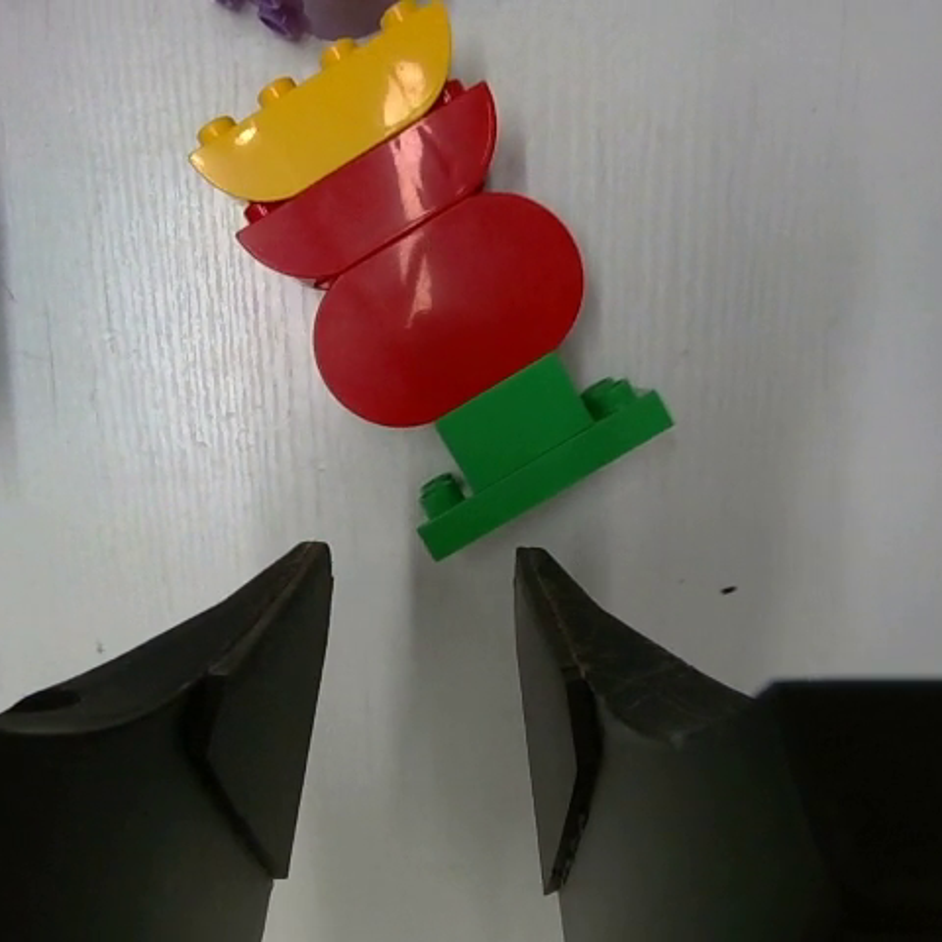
(1) Compute the lateral displacement of the green brick near <530, 413> from the center of the fingertips. Give it in centimetres.
Solution: It's 2.4 centimetres to the right.
(2) Compute the lateral displacement of the yellow-orange lego from the center of the fingertips. Give it in centimetres.
Solution: It's 1.0 centimetres to the left.
(3) how far ahead along the gripper direction is the green brick near <530, 413>
Give it in centimetres.
Solution: Looks like 4.1 centimetres.
(4) Please estimate how far the yellow-orange lego lies ahead of the gripper tips along its pointing axis. Give it in centimetres.
Solution: 8.7 centimetres.
